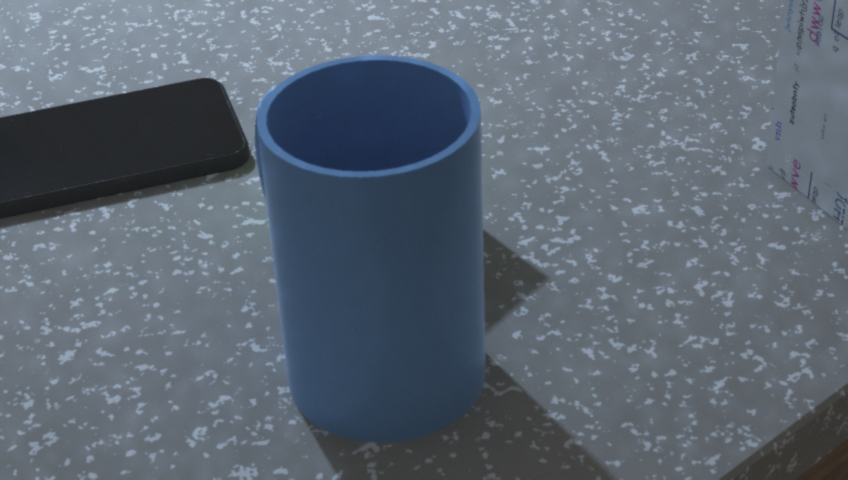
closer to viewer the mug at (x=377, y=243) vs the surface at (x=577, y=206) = mug at (x=377, y=243)
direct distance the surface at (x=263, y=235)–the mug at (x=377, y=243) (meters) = 0.16
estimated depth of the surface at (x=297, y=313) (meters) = 0.52
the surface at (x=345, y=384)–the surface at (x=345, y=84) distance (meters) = 0.10
